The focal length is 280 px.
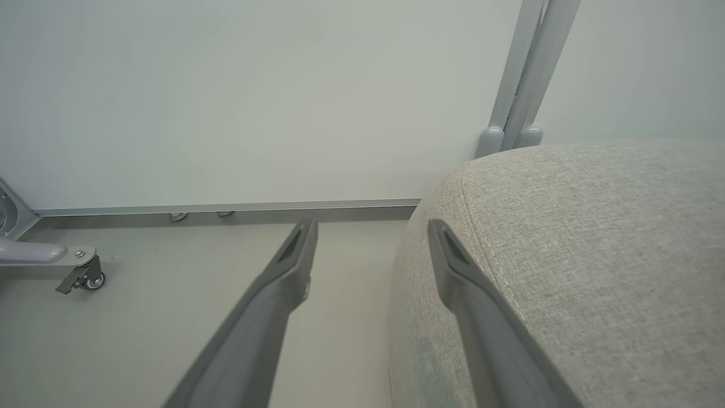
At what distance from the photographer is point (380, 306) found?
472mm

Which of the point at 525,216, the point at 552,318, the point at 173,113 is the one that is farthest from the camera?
the point at 173,113

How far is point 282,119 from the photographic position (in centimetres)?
45.2

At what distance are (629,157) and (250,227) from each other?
2.048 feet

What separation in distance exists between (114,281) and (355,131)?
543mm

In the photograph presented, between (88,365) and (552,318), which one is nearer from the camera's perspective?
(552,318)

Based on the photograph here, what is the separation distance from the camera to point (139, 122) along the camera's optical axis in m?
0.444

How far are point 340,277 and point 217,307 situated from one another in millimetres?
217

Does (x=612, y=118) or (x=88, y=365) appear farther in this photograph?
(x=612, y=118)

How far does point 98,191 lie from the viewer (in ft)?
1.751

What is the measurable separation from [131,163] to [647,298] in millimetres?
670

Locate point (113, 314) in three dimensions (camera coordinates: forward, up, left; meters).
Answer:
(0.467, -0.195, 0.434)

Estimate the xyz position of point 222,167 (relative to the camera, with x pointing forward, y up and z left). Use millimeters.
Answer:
(506, 65, 256)

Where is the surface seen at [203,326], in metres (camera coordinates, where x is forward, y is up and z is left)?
(0.452, -0.204, 0.263)

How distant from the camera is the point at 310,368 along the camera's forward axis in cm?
40.3

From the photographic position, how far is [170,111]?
436mm

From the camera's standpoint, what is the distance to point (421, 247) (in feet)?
0.695

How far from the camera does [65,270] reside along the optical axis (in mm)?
493

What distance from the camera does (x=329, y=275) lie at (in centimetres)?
52.2

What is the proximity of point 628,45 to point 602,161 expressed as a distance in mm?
364

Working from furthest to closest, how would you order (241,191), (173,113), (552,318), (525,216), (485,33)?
1. (241,191)
2. (173,113)
3. (485,33)
4. (525,216)
5. (552,318)

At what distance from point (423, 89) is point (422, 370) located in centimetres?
38.4
